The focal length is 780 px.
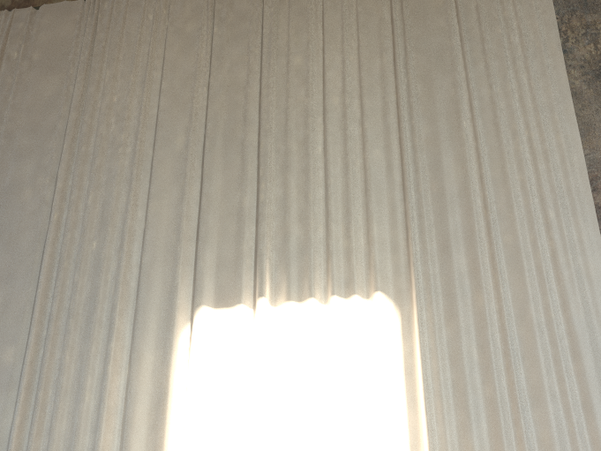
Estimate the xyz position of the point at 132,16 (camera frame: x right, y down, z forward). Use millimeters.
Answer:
(-1915, -2378, 9145)

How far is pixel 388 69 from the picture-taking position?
26.3ft

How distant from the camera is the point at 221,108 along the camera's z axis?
8146mm

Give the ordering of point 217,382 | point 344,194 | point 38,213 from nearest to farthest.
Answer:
1. point 217,382
2. point 344,194
3. point 38,213

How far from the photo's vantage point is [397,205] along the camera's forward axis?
7153mm

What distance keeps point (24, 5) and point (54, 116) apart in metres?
2.14

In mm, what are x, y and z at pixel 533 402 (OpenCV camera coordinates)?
(1828, 1389, 5956)

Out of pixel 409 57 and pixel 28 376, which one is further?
pixel 409 57

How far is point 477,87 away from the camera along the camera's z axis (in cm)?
770

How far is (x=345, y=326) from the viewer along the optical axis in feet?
21.7

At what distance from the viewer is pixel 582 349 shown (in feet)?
19.9

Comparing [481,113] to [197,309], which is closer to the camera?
[197,309]

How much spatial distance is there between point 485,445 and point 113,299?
141 inches

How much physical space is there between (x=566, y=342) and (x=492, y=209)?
140 centimetres

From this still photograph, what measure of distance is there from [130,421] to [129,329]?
3.04 ft

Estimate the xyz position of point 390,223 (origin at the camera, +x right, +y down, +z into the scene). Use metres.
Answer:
(0.82, -0.01, 7.07)

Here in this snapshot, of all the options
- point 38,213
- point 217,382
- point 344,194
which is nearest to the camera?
point 217,382

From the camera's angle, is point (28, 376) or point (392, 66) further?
point (392, 66)

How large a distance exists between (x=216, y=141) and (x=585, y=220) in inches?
142

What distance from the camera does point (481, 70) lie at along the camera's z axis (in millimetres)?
7793

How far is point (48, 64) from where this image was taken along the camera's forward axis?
29.5ft

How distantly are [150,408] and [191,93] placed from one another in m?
3.45

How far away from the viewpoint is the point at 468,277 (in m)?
6.63
